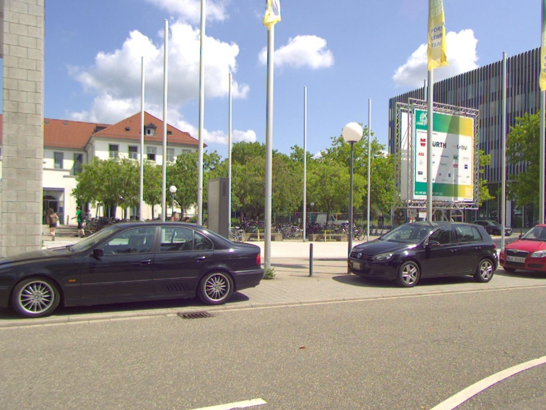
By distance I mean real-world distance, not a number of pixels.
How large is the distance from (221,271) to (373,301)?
2.89 meters

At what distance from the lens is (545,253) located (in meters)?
12.8

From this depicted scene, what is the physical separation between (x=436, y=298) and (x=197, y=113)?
34.0ft

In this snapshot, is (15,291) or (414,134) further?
(414,134)

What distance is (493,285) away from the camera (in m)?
10.9

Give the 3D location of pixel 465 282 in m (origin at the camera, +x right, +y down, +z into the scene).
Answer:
(4.67, 1.81, 10.96)

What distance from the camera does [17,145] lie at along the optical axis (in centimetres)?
842

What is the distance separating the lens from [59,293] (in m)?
6.97

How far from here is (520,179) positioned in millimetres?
30817

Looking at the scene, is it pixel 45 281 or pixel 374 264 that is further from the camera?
pixel 374 264

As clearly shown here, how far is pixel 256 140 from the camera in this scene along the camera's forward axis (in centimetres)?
7933

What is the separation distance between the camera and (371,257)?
10.6 metres

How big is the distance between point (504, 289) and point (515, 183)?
24832mm

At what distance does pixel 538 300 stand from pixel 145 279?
7158 mm

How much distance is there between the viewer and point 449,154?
16.5 metres

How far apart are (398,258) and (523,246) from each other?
199 inches

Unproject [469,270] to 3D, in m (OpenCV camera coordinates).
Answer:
(5.02, 1.62, 11.57)

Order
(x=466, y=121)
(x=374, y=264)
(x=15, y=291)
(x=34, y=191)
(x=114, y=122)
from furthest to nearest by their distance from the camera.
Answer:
(x=114, y=122), (x=466, y=121), (x=374, y=264), (x=34, y=191), (x=15, y=291)

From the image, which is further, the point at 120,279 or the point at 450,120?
the point at 450,120

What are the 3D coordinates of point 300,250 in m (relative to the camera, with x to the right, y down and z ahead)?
(1.14, 1.86, 19.16)

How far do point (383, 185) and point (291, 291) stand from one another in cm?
4697

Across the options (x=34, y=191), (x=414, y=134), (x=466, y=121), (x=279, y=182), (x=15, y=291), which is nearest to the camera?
(x=15, y=291)

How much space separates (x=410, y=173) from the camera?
15.6 m
